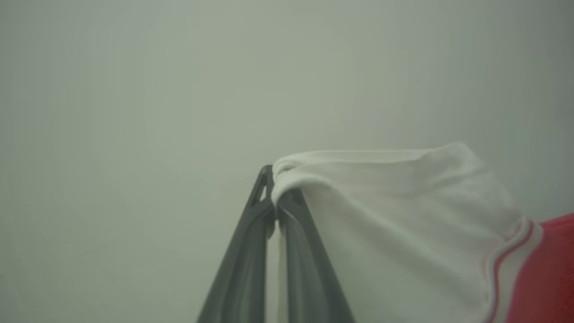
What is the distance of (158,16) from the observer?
0.386 metres

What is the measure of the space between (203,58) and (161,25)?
99 millimetres

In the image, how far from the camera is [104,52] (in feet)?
1.231

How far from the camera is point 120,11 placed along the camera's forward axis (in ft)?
1.254

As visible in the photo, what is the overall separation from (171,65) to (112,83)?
4.24 inches

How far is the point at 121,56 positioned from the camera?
14.85 inches

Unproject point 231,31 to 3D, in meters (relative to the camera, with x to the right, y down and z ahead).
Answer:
(-0.103, -0.226, 0.398)

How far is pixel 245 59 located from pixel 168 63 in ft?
0.447

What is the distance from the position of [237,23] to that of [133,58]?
19.6 centimetres

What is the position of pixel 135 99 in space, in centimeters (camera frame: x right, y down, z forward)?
(-26.6, -9.5, 37.6)

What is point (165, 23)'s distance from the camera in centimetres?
38.6

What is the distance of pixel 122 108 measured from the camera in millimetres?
374

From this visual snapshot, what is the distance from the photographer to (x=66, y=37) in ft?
1.255

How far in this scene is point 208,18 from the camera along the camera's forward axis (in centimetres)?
39.6

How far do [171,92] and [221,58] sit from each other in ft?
0.349

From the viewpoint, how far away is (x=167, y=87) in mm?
380

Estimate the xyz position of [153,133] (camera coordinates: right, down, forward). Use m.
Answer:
(-0.234, -0.036, 0.379)
